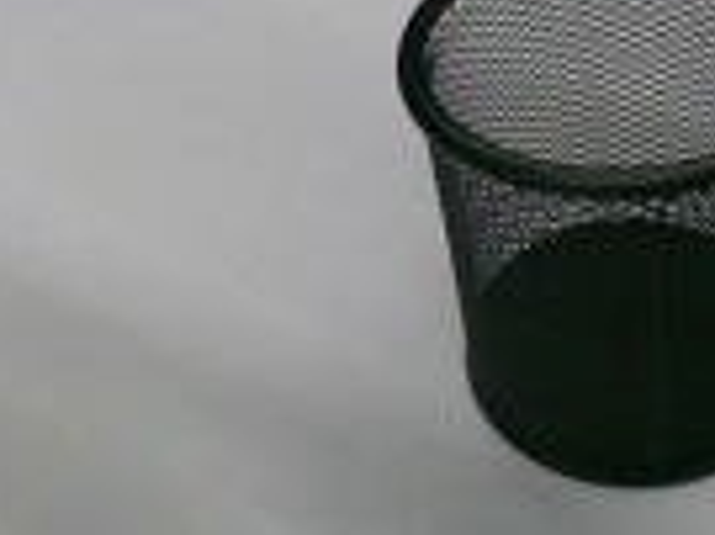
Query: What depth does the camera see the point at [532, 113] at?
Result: Roughly 10.5 in.
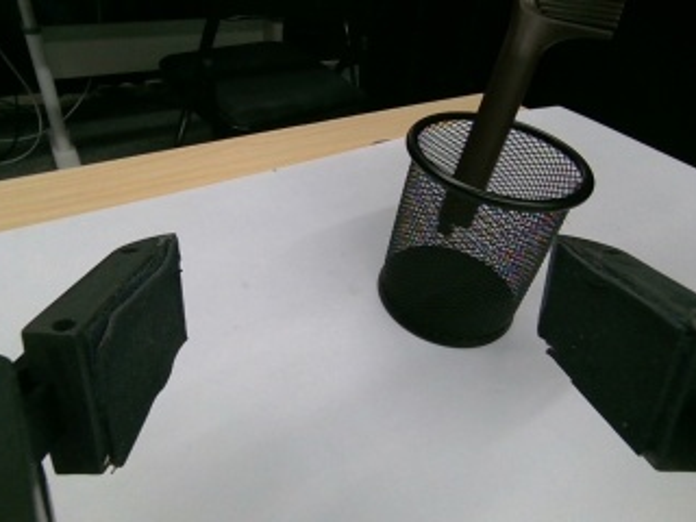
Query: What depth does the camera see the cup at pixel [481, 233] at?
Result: Roughly 8.5 in.
